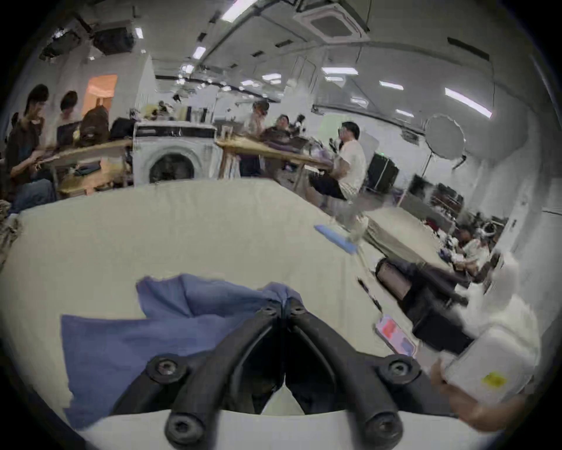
The range from the camera to the spot at [304, 104] is 17.4 feet.
The depth of the spot at [324, 132] is 14.5 feet.
The depth of the spot at [417, 158] is 16.8 feet.
In camera coordinates, the spot at [164, 235] has a depth of 1.3 feet.
